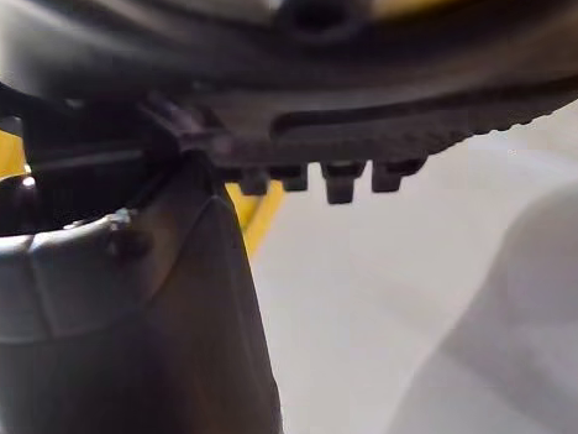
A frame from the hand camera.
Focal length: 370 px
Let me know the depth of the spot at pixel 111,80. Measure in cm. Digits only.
5.9

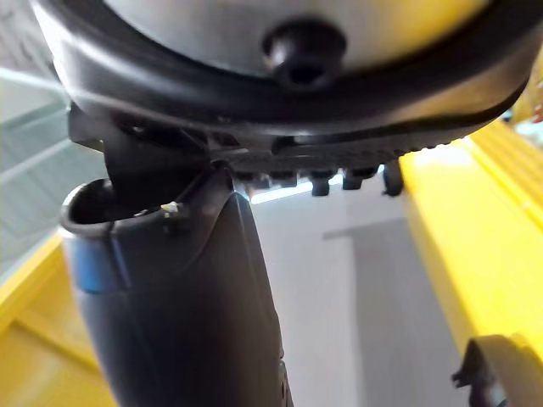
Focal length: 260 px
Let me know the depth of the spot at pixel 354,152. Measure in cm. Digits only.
7.0

